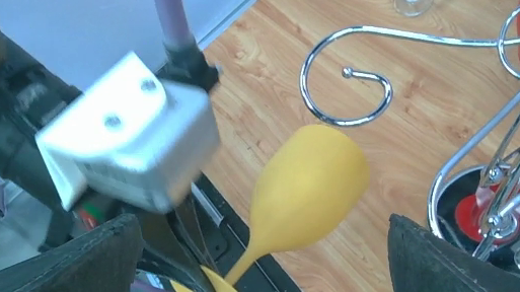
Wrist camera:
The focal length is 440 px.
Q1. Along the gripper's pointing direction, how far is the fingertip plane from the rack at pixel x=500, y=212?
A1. roughly 0.120 meters

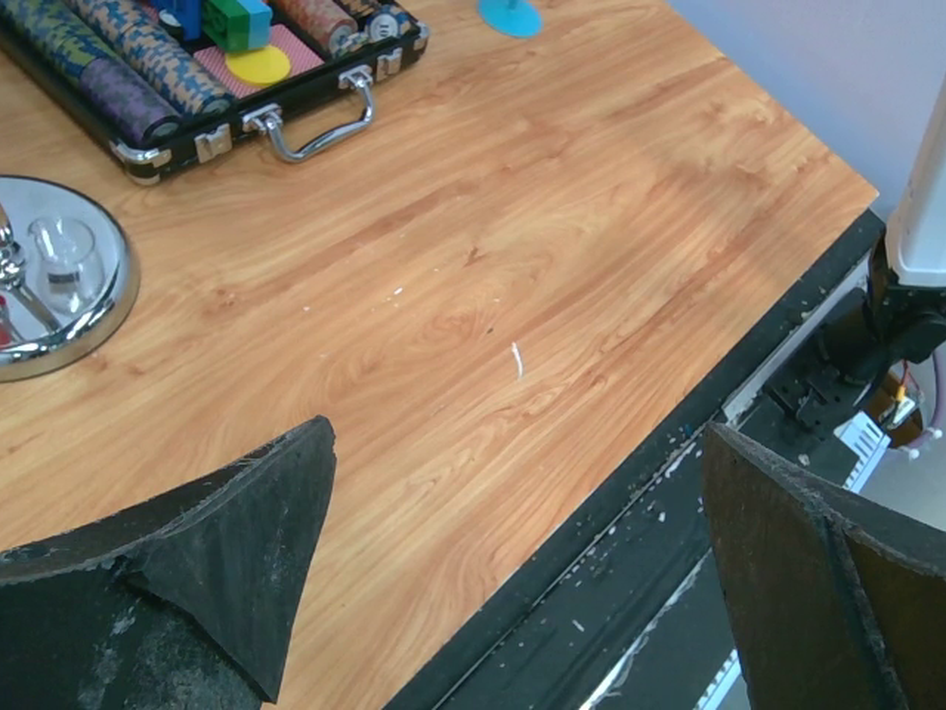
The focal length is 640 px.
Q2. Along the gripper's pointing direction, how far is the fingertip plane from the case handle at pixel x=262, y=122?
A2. roughly 0.369 meters

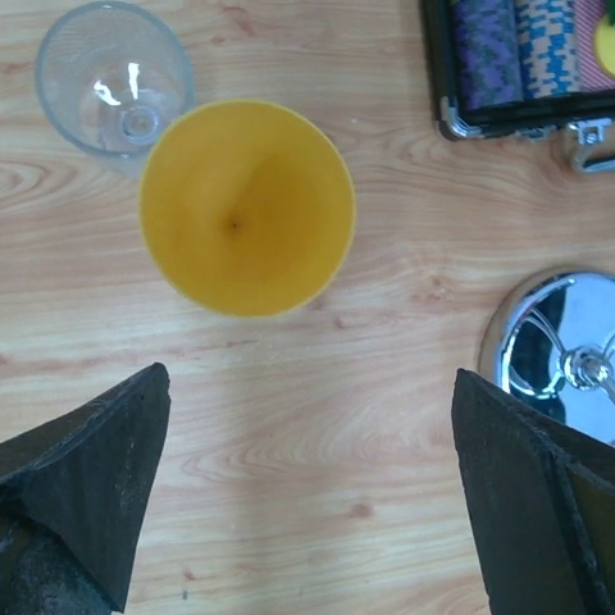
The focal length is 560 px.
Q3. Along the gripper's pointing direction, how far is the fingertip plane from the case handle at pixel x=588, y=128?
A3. roughly 0.253 meters

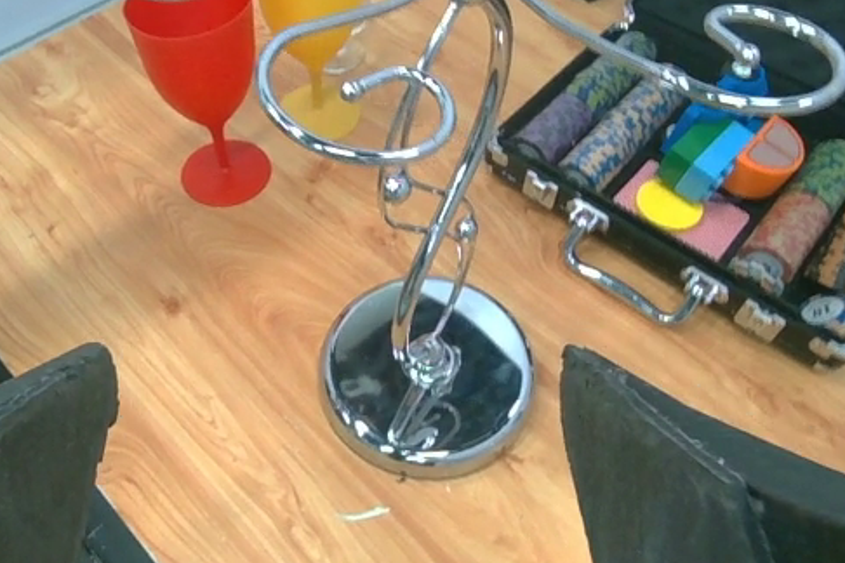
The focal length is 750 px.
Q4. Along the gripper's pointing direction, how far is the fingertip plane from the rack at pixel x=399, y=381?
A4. roughly 0.179 meters

